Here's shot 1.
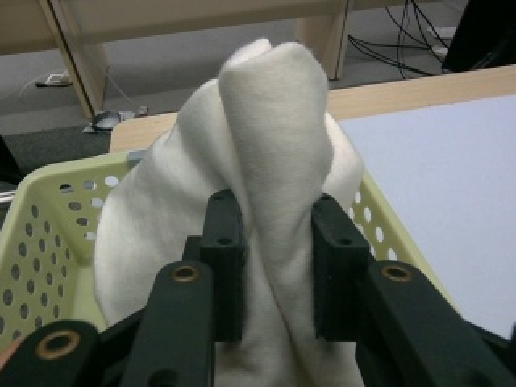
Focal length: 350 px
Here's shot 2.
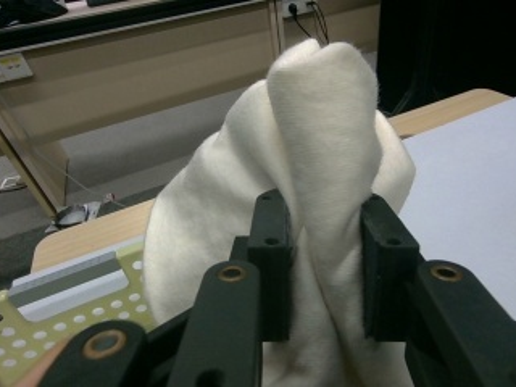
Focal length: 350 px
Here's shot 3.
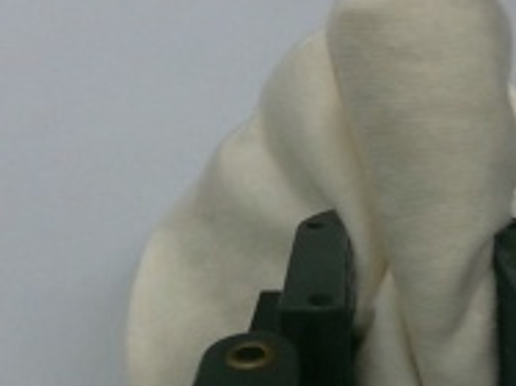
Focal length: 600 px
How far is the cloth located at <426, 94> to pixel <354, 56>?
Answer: 0.5 inches
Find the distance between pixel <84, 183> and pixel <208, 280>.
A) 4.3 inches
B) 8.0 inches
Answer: A
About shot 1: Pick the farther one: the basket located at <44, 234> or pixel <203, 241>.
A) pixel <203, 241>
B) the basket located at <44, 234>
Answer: B
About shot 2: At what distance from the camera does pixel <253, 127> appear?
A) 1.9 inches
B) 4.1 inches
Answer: B
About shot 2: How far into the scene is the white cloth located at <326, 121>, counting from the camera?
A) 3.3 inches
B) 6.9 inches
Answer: A
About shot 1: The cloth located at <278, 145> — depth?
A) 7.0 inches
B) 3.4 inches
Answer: B
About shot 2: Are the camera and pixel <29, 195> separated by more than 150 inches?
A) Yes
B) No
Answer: B
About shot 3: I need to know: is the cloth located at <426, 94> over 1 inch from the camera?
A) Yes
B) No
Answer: A
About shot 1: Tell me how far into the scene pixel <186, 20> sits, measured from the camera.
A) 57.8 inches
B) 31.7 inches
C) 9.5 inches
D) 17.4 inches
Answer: A
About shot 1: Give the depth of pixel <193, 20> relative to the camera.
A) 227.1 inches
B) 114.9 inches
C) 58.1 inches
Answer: C
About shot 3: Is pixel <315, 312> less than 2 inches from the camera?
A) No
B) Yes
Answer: A
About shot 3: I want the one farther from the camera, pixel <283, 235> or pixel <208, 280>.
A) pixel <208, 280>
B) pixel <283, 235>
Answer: A
